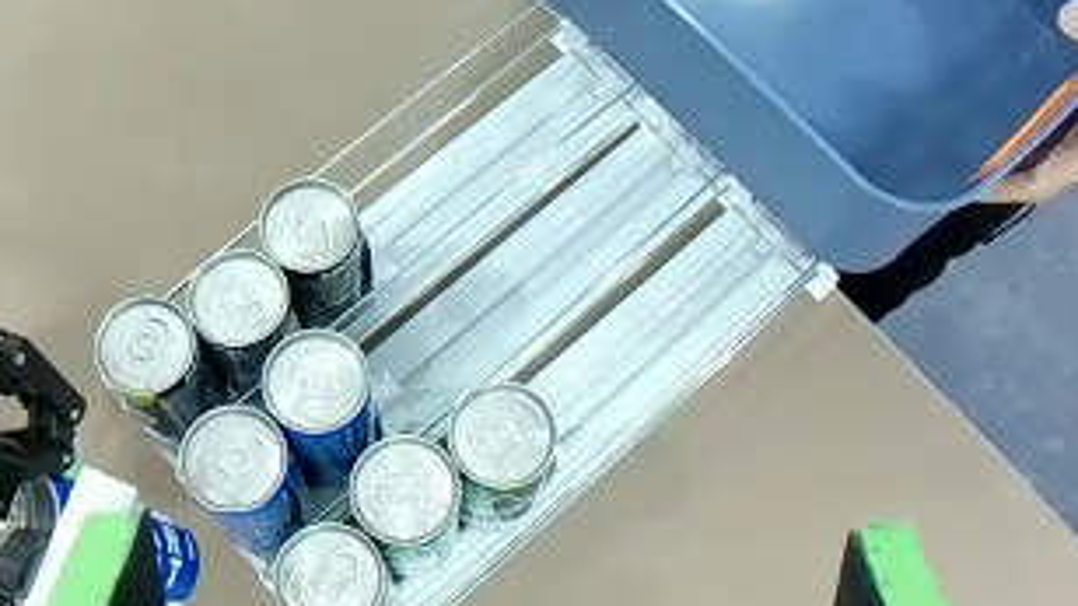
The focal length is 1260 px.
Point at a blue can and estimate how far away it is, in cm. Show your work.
Location: (316, 390)
Edges: (285, 429), (365, 378)
Span in the image = sqrt((365 - 285)**2 + (429 - 378)**2) = 95 px
Physical span ~ 4.5 cm
Depth = focal length * physical span / span in the image = 1260 * 4.5 / 95 = 59.7 cm
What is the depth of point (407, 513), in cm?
56.6
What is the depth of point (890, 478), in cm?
71.2
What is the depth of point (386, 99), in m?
0.811
